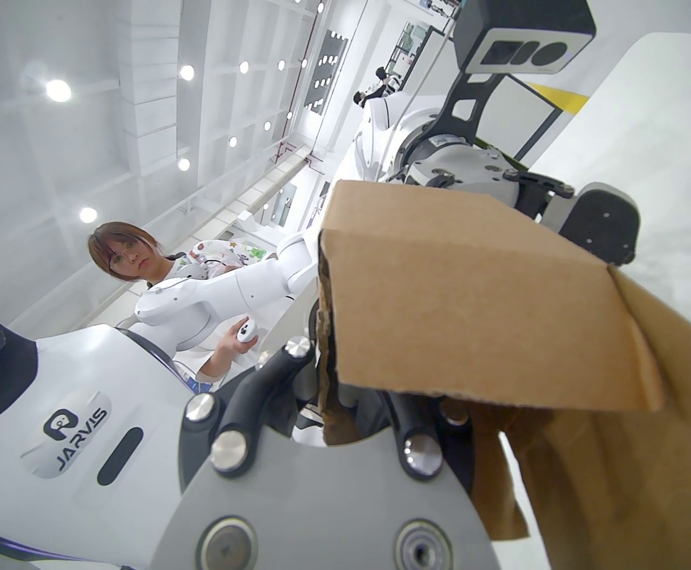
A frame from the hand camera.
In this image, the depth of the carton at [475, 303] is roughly 5.7 cm.
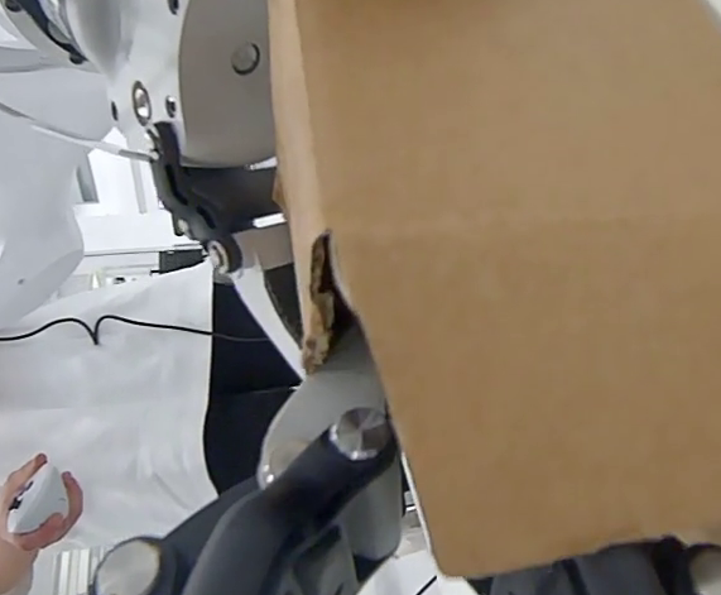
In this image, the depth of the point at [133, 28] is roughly 15.5 cm.
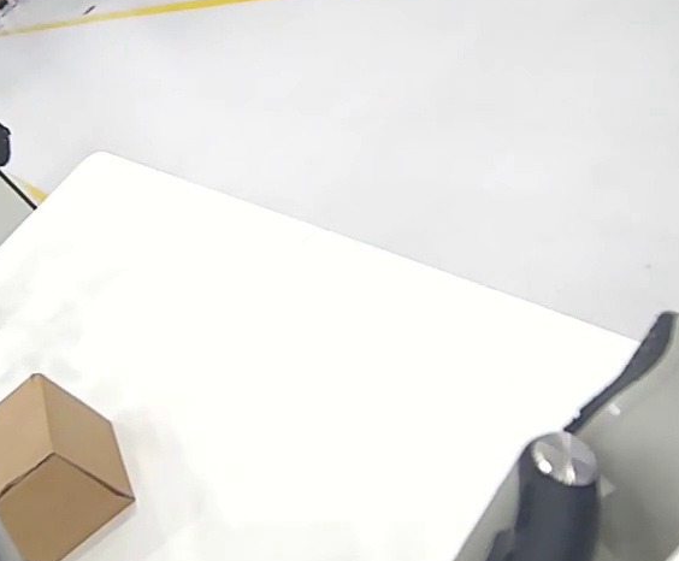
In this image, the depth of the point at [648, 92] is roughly 128.8 cm.
